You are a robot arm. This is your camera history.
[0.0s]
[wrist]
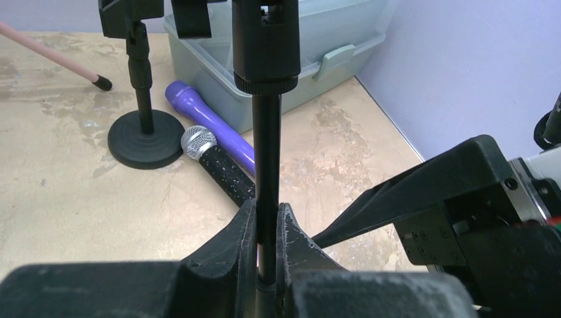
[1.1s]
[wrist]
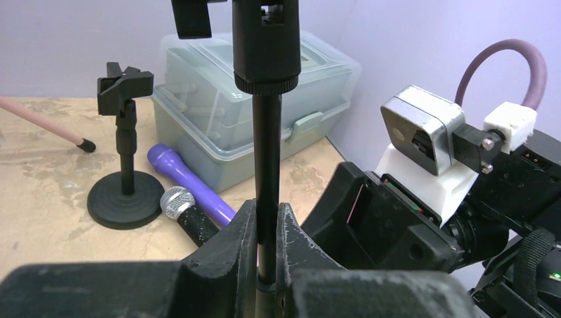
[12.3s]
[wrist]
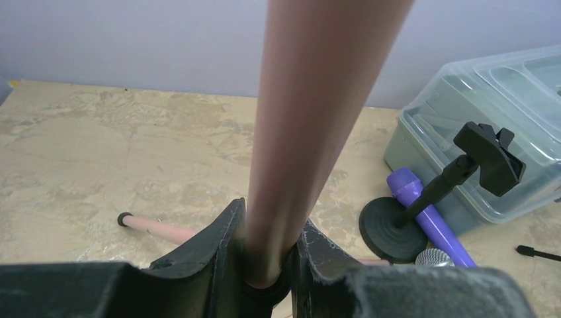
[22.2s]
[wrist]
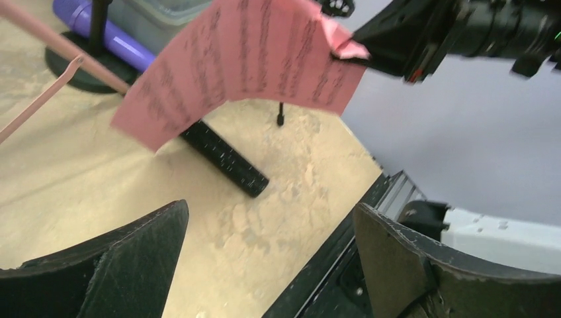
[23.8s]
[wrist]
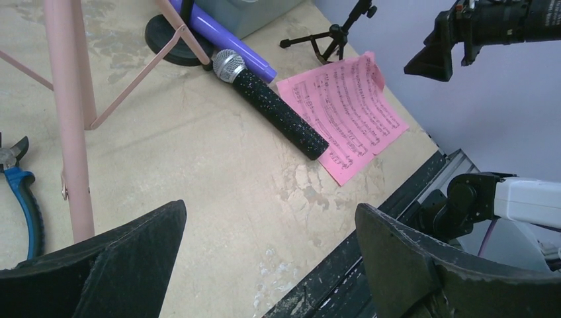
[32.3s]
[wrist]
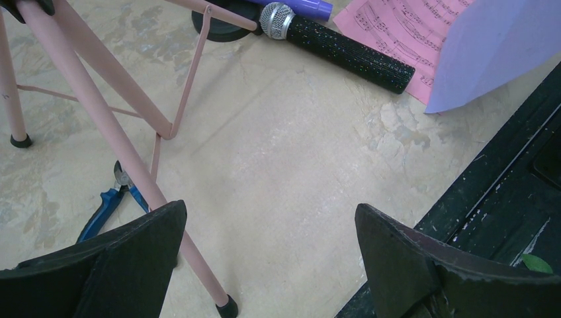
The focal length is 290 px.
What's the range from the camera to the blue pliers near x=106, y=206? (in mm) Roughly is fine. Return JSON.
{"estimate_mm": 342}
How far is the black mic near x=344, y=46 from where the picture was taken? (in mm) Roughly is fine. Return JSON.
{"estimate_mm": 391}
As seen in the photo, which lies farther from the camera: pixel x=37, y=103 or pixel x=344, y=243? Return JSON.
{"estimate": "pixel x=37, y=103"}
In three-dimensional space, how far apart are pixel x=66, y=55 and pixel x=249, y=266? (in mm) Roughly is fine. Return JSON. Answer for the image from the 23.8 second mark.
{"estimate_mm": 281}
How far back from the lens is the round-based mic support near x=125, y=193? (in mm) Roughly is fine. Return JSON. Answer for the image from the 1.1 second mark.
{"estimate_mm": 434}
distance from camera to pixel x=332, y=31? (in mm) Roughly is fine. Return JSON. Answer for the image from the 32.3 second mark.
{"estimate_mm": 403}
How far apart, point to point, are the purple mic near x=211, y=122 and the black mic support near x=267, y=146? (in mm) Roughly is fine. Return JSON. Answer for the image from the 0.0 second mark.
{"estimate_mm": 362}
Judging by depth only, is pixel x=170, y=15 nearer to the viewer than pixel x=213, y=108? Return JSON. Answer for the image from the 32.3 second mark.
{"estimate": false}
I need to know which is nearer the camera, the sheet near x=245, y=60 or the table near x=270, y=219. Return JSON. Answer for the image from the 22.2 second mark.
{"estimate": "sheet"}
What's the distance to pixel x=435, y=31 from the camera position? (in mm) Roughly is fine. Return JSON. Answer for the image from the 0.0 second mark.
{"estimate_mm": 572}
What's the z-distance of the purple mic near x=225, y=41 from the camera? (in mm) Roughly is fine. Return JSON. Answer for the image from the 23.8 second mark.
{"estimate_mm": 474}
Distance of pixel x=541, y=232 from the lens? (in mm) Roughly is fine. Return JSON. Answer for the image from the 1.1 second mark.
{"estimate_mm": 182}
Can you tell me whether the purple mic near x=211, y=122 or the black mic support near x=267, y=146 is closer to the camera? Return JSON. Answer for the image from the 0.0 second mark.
{"estimate": "black mic support"}
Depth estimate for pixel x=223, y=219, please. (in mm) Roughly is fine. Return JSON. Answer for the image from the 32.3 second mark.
{"estimate_mm": 350}
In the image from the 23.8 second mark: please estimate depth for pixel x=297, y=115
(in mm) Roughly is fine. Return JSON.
{"estimate_mm": 466}
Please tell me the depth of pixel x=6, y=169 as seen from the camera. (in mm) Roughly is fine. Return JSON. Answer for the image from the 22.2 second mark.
{"estimate_mm": 293}
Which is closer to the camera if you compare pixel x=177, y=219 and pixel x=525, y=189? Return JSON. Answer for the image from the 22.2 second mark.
{"estimate": "pixel x=177, y=219"}
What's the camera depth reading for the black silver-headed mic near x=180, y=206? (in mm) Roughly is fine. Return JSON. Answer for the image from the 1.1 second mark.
{"estimate_mm": 432}
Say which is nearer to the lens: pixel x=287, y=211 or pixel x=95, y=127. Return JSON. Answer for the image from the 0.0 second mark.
{"estimate": "pixel x=287, y=211"}
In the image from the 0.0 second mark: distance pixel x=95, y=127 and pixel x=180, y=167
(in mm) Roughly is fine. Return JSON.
{"estimate_mm": 143}
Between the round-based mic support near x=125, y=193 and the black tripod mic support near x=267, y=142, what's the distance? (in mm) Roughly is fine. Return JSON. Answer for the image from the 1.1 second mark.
{"estimate_mm": 408}
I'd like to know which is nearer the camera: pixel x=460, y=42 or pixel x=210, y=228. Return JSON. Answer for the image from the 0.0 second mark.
{"estimate": "pixel x=210, y=228"}
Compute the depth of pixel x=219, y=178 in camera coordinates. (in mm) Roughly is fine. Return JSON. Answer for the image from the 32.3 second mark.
{"estimate_mm": 369}
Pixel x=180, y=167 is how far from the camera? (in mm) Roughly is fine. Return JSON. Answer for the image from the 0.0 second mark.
{"estimate_mm": 427}
